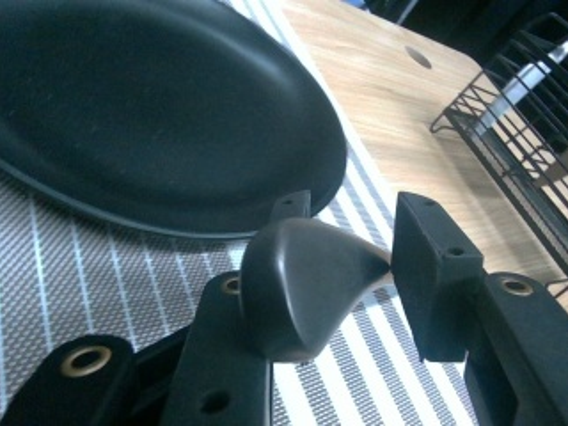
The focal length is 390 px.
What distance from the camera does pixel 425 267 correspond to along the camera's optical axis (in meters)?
0.08

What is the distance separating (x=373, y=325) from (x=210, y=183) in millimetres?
115

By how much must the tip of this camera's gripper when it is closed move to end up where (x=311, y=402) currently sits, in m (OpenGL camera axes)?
(-0.008, -0.074, -0.053)

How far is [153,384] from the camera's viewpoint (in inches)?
2.69

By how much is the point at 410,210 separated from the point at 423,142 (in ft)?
1.04

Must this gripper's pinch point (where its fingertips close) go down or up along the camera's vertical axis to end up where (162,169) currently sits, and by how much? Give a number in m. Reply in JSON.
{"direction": "up", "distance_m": 0.028}

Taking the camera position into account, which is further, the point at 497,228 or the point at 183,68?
the point at 497,228

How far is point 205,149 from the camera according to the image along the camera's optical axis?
21.3 centimetres

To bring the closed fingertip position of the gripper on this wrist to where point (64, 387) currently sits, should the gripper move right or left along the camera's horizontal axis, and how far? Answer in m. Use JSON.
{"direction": "left", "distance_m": 0.049}

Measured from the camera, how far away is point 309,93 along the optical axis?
275mm

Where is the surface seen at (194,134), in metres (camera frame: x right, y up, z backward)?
(-0.049, 0.043, -0.216)

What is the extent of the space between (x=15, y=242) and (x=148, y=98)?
0.332 feet

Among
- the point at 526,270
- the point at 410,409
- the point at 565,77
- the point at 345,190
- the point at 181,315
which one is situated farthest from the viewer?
the point at 526,270

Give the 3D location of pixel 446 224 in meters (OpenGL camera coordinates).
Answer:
(0.037, -0.003, -0.084)

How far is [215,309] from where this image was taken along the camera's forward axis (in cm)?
7.1

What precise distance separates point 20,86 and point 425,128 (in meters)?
0.35

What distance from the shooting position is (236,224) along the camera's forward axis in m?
0.17

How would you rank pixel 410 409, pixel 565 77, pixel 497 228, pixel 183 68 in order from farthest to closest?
pixel 497 228, pixel 565 77, pixel 183 68, pixel 410 409

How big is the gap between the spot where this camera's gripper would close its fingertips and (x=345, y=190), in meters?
0.16

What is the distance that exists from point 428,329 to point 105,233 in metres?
0.14

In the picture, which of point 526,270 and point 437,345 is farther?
point 526,270

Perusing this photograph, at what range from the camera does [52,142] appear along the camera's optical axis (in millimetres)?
169

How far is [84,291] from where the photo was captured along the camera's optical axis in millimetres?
152

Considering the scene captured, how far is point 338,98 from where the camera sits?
347 millimetres

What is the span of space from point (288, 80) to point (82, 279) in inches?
7.58

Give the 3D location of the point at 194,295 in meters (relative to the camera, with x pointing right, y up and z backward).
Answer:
(-0.038, -0.036, -0.171)

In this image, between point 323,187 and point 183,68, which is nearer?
point 323,187
